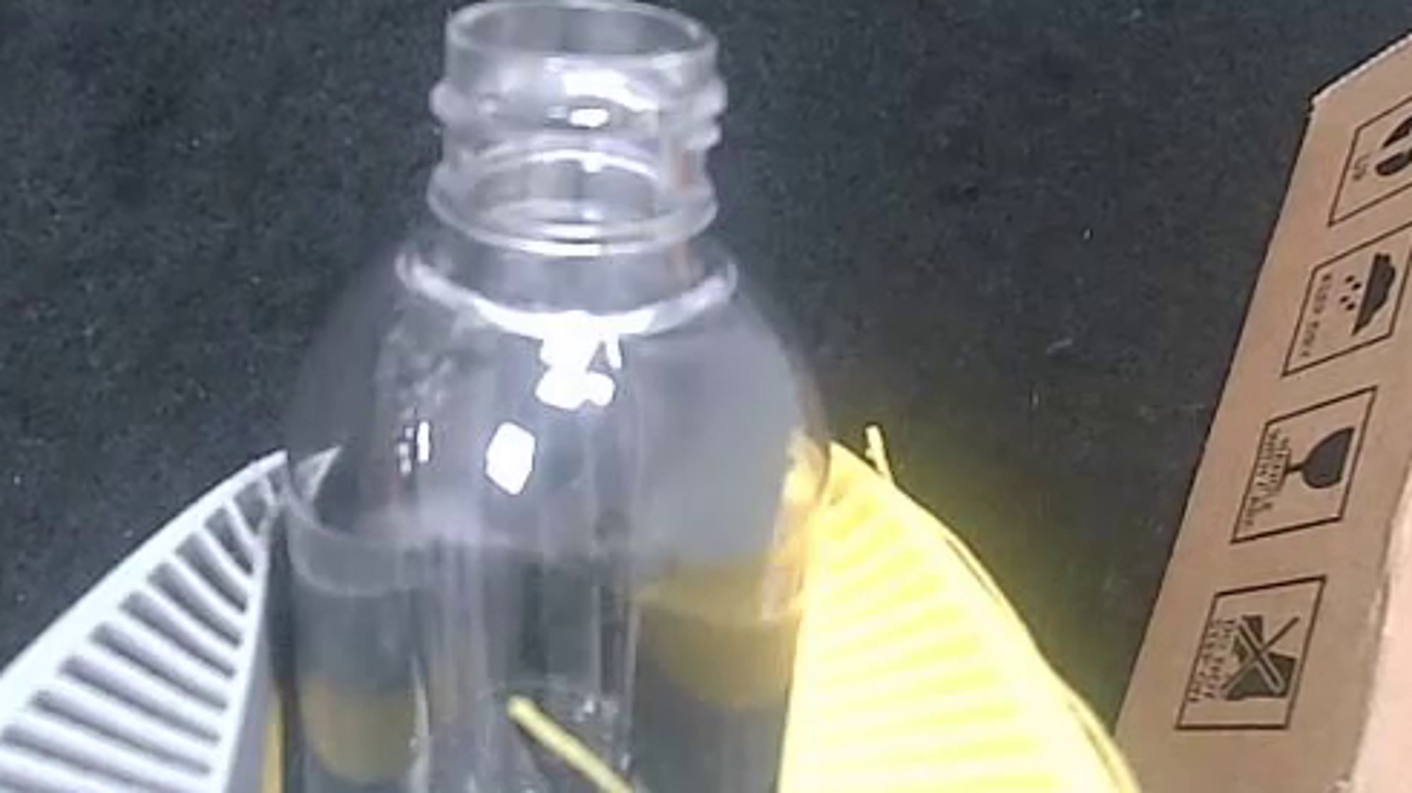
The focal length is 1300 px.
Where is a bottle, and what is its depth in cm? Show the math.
Position in the image: (556, 438)
Endpoints: (289, 498), (818, 498)
Apparent size = 818 − 289 = 529 px
Real size ≈ 4.4 cm
Distance = focal length × real size / apparent size = 1300 × 4.4 / 529 = 10.8 cm
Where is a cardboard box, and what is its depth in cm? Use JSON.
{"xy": [1304, 713], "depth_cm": 18.1}
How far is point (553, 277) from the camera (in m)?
0.10
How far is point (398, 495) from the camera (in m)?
0.10
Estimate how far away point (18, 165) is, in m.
0.20
